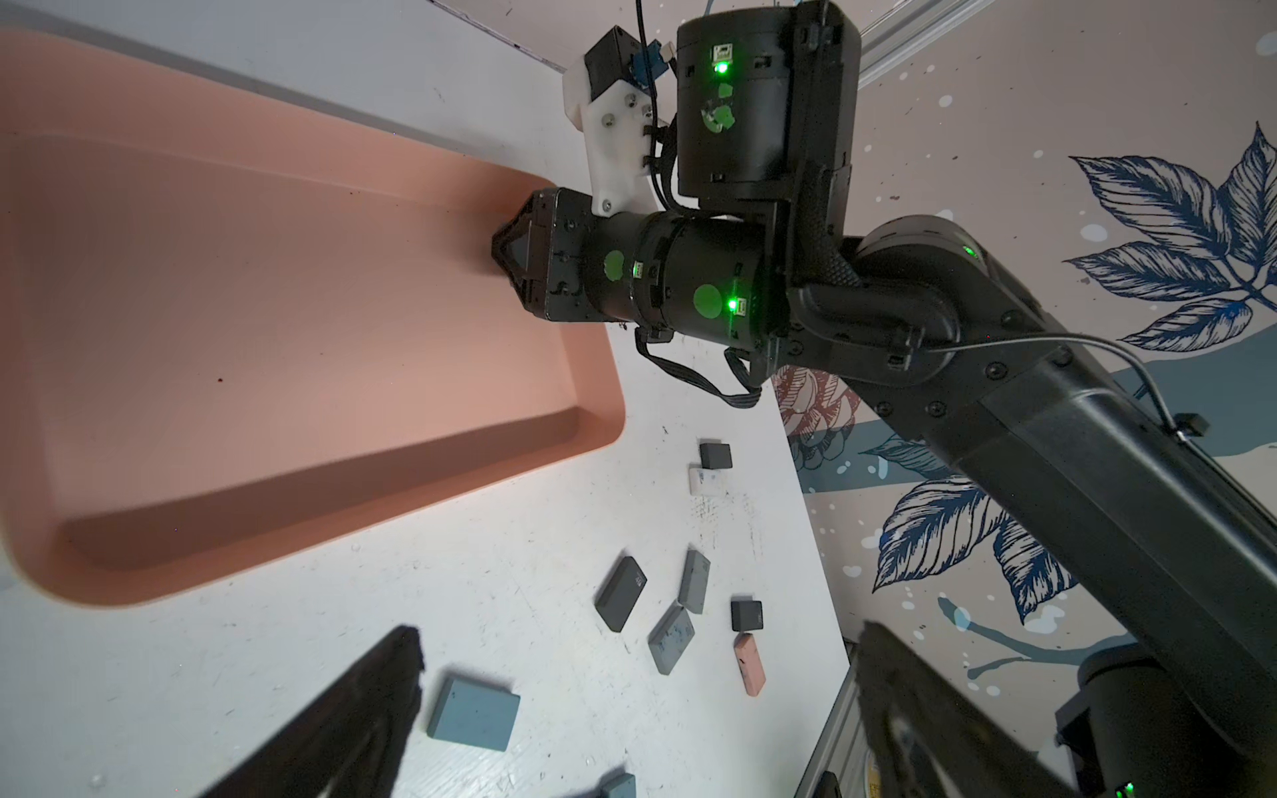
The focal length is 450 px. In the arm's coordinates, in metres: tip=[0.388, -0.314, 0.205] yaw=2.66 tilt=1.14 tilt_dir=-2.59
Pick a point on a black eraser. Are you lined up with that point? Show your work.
Black eraser: at (622, 588)
Spot straight below the gripper: (337, 624)
Offset right in the picture ≈ 0.181 m
Offset up in the picture ≈ 0.018 m
Picture right, in the arm's axes = (cos(yaw), sin(yaw)) = (cos(2.66), sin(2.66)) = (-0.886, 0.463)
Picture up, in the arm's axes = (-sin(yaw), cos(yaw)) = (-0.463, -0.886)
Move = offset right * picture right + offset up * picture up = 0.181 * (-0.886, 0.463) + 0.018 * (-0.463, -0.886) = (-0.169, 0.068) m
Goal = tip + move = (0.388, -0.314) + (-0.169, 0.068) = (0.219, -0.246) m
Distance to move = sqrt((-0.169)^2 + 0.068^2) = 0.182 m
Lined up (within 0.02 m)? 0.182 >= 0.02, so no
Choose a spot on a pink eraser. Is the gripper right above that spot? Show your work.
Pink eraser: at (747, 650)
Spot straight below the gripper: (337, 624)
Offset right in the picture ≈ 0.356 m
Offset up in the picture ≈ -0.029 m
Picture right, in the arm's axes = (cos(yaw), sin(yaw)) = (cos(2.66), sin(2.66)) = (-0.886, 0.463)
Picture up, in the arm's axes = (-sin(yaw), cos(yaw)) = (-0.463, -0.886)
Move = offset right * picture right + offset up * picture up = 0.356 * (-0.886, 0.463) + (-0.029) * (-0.463, -0.886) = (-0.302, 0.191) m
Goal = tip + move = (0.388, -0.314) + (-0.302, 0.191) = (0.086, -0.123) m
Distance to move = sqrt((-0.302)^2 + 0.191^2) = 0.357 m
Lined up (within 0.02 m)? 0.357 >= 0.02, so no
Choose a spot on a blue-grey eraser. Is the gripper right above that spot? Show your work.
Blue-grey eraser: at (476, 710)
Spot straight below the gripper: (337, 624)
Offset right in the picture ≈ 0.073 m
Offset up in the picture ≈ -0.040 m
Picture right, in the arm's axes = (cos(yaw), sin(yaw)) = (cos(2.66), sin(2.66)) = (-0.886, 0.463)
Picture up, in the arm's axes = (-sin(yaw), cos(yaw)) = (-0.463, -0.886)
Move = offset right * picture right + offset up * picture up = 0.073 * (-0.886, 0.463) + (-0.040) * (-0.463, -0.886) = (-0.046, 0.069) m
Goal = tip + move = (0.388, -0.314) + (-0.046, 0.069) = (0.342, -0.245) m
Distance to move = sqrt((-0.046)^2 + 0.069^2) = 0.083 m
Lined up (within 0.02 m)? 0.083 >= 0.02, so no
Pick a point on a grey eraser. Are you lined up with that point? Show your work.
Grey eraser: at (694, 586)
Spot straight below the gripper: (337, 624)
Offset right in the picture ≈ 0.271 m
Offset up in the picture ≈ 0.022 m
Picture right, in the arm's axes = (cos(yaw), sin(yaw)) = (cos(2.66), sin(2.66)) = (-0.886, 0.463)
Picture up, in the arm's axes = (-sin(yaw), cos(yaw)) = (-0.463, -0.886)
Move = offset right * picture right + offset up * picture up = 0.271 * (-0.886, 0.463) + 0.022 * (-0.463, -0.886) = (-0.250, 0.106) m
Goal = tip + move = (0.388, -0.314) + (-0.250, 0.106) = (0.138, -0.208) m
Distance to move = sqrt((-0.250)^2 + 0.106^2) = 0.272 m
Lined up (within 0.02 m)? 0.272 >= 0.02, so no
